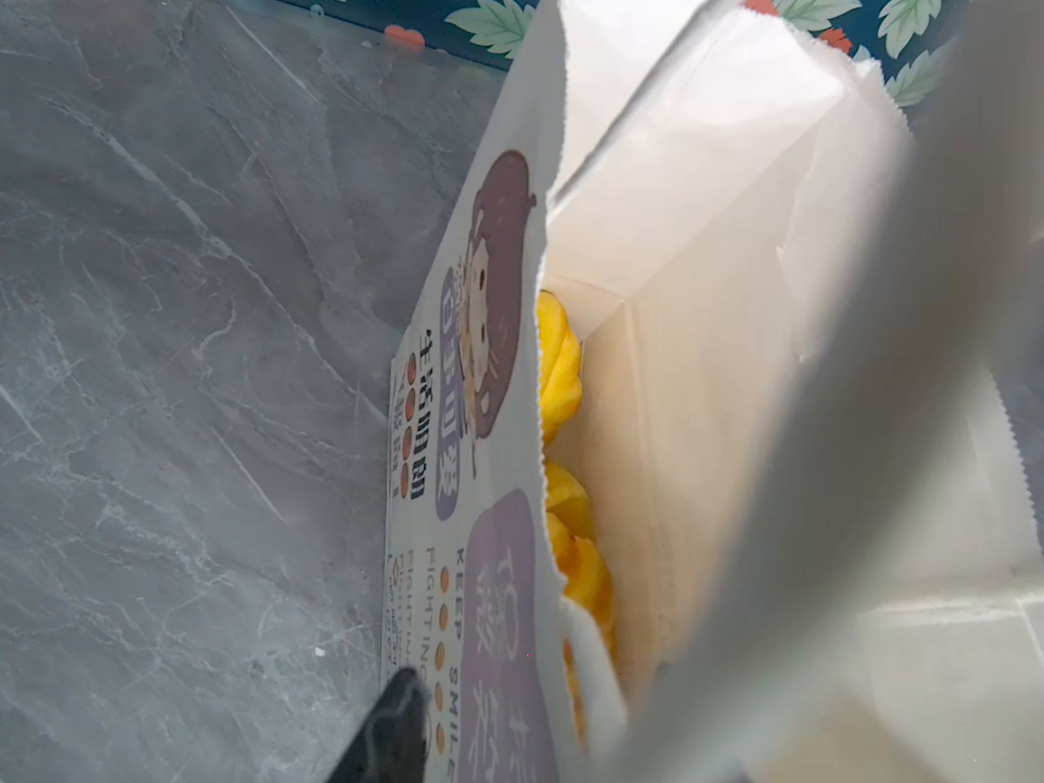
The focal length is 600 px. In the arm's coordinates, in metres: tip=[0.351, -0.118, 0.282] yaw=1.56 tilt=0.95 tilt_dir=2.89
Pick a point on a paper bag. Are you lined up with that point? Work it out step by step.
Paper bag: at (950, 778)
Spot straight below the gripper: (537, 704)
Offset right in the image ≈ 0.108 m
Offset up in the image ≈ -0.018 m
Image right, in the arm's axes = (cos(yaw), sin(yaw)) = (cos(1.56), sin(1.56)) = (0.011, 1.000)
Image up, in the arm's axes = (-sin(yaw), cos(yaw)) = (-1.000, 0.011)
Move = offset right × image right + offset up × image up = 0.108 × (0.011, 1.000) + (-0.018) × (-1.000, 0.011) = (0.019, 0.108) m
Target = tip + move = (0.351, -0.118) + (0.019, 0.108) = (0.370, -0.010) m
Distance to move = √(0.019² + 0.108²) = 0.110 m
Lined up (within 0.02 m)? 0.110 ≥ 0.02, so no
